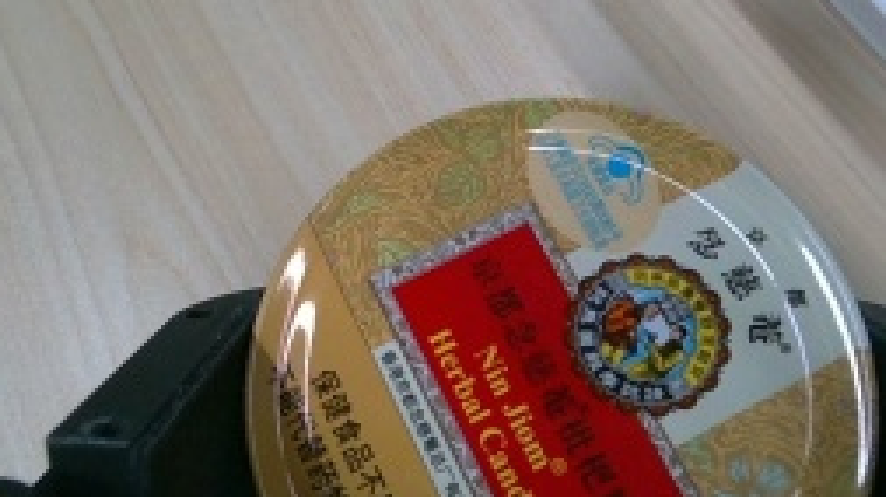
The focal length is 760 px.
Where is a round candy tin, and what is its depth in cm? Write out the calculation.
Position in the image: (565, 418)
Endpoints: (250, 399), (870, 399)
Size in the image = 870 - 250 = 620 px
True size ≈ 5.9 cm
Distance = focal length · true size / size in the image = 760 · 5.9 / 620 = 7.2 cm
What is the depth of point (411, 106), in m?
0.173
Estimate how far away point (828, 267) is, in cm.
7.5
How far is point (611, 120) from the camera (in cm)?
8.0
